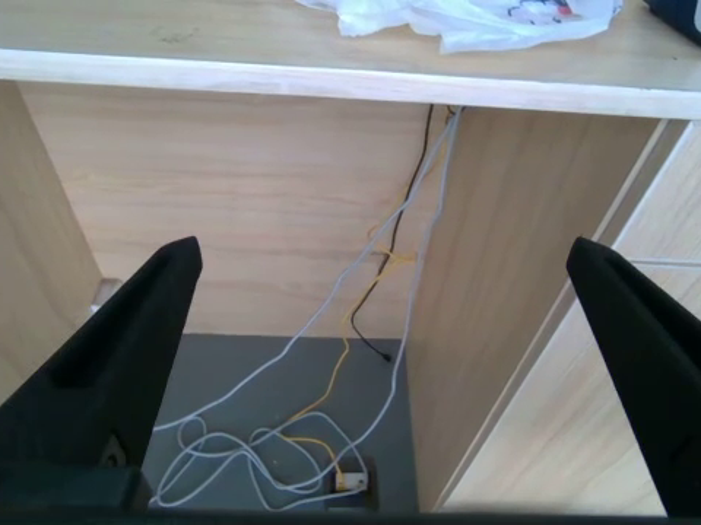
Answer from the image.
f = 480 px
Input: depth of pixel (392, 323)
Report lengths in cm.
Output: about 123.0 cm
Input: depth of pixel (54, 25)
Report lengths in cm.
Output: about 31.6 cm
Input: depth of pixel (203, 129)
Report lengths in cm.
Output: about 86.6 cm
